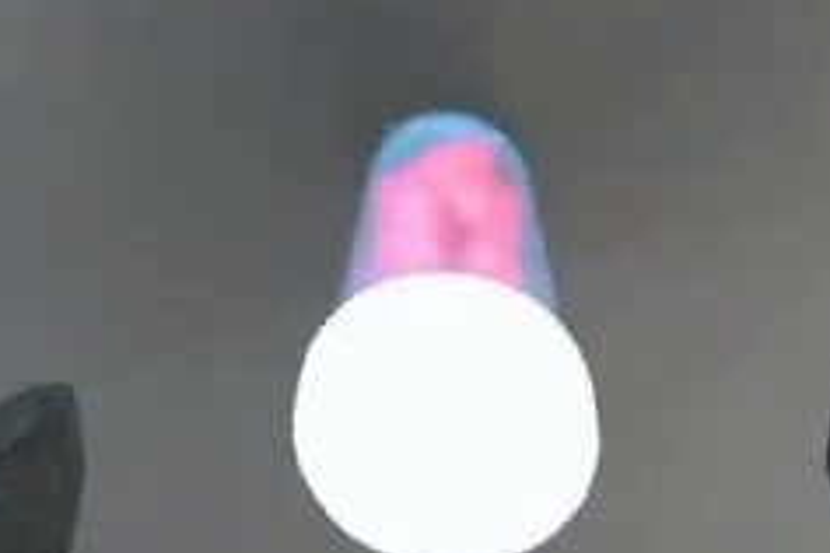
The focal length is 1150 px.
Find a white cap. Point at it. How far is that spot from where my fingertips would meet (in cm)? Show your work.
Where the fingertips would meet: at (487, 443), depth ≈ 10.9 cm
White cap: at (446, 414), depth ≈ 9.9 cm
Ahead = object depth - fingertip depth = 9.9 - 10.9 = -1.0 cm
Right of the fingertips ≈ -0.5 cm
Down from the fingertips ≈ -0.4 cm
Straight-line distance = √(ahead² + right² + down²) = √((-1.0)² + (-0.5)² + (-0.4)²) = 1.2 cm
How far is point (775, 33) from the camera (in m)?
0.143
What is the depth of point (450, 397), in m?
0.098
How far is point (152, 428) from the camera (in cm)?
17.5
